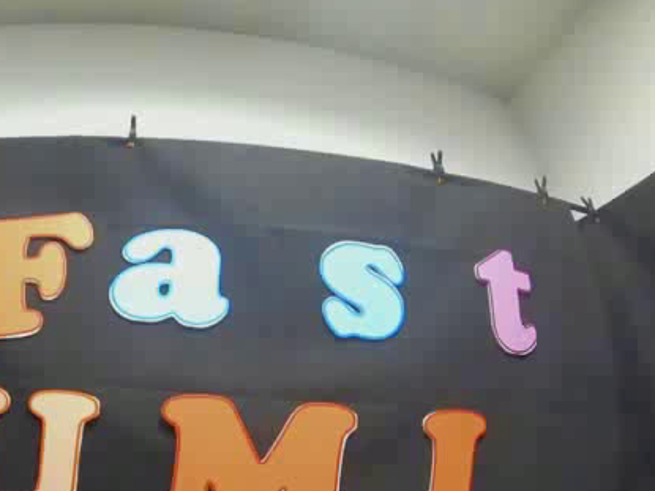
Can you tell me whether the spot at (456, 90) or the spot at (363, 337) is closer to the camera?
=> the spot at (363, 337)
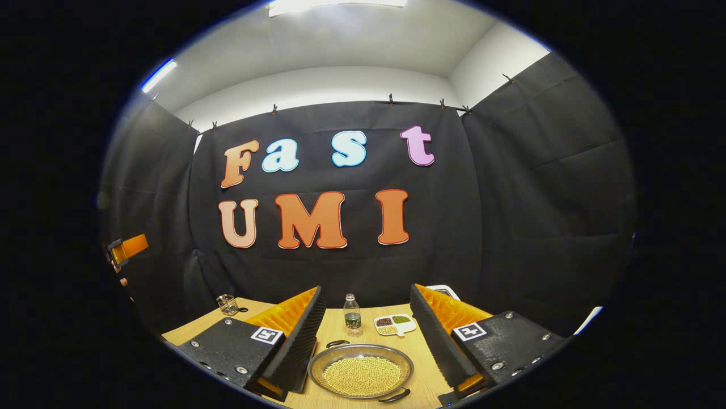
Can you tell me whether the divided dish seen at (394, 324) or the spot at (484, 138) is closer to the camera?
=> the divided dish seen at (394, 324)
